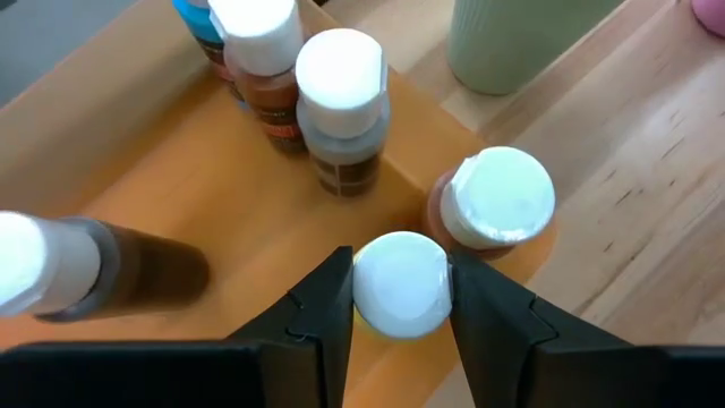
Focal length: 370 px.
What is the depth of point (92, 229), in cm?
11.1
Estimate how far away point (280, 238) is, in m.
0.189
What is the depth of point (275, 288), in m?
0.184
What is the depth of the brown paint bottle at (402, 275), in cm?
9.0
